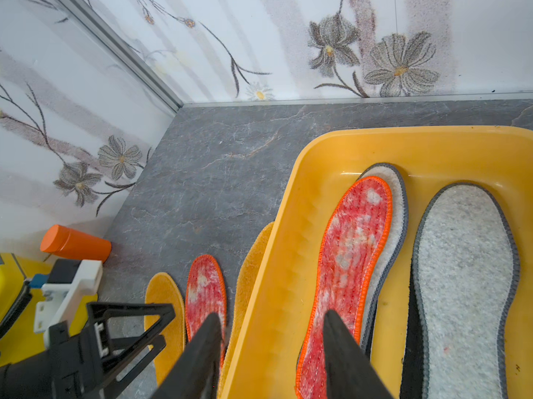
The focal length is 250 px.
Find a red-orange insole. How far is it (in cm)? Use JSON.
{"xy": [356, 232], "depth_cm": 29.0}
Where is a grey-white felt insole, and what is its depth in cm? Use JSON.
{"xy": [465, 262], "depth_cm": 23.8}
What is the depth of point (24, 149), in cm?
51.8
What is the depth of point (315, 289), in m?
0.281
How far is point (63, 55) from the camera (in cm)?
54.0
